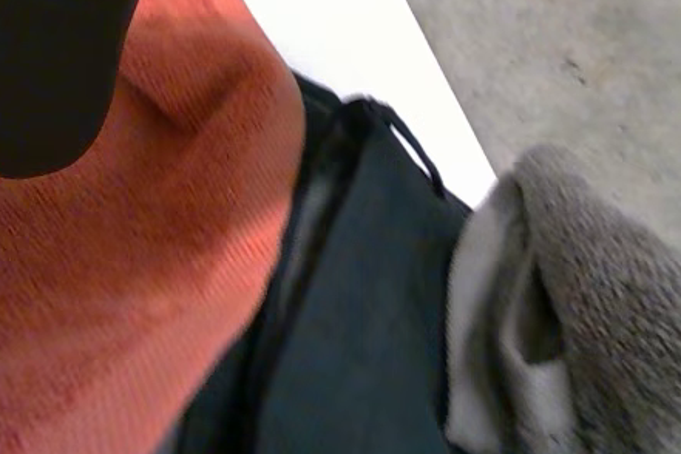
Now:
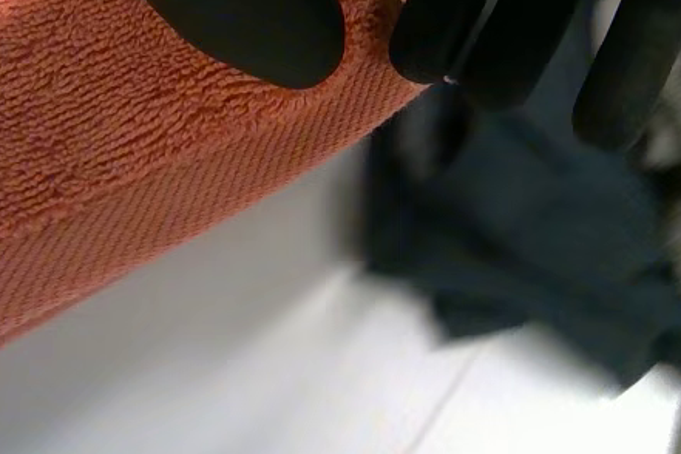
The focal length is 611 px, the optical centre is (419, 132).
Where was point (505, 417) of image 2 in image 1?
out of view
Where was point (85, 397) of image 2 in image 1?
out of view
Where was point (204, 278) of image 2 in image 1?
out of view
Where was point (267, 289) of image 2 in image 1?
out of view
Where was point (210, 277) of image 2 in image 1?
out of view
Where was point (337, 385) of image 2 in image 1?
out of view
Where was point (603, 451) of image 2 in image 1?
out of view
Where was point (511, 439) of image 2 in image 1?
out of view
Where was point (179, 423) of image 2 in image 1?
out of view
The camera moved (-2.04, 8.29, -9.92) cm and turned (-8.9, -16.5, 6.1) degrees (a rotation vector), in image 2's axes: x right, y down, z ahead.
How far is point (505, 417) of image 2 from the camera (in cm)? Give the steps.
In image 1: out of view, so can't triangulate
Depth ~ 23.6 cm
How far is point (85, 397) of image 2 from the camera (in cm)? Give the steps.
In image 1: out of view, so can't triangulate
Depth ~ 15.7 cm
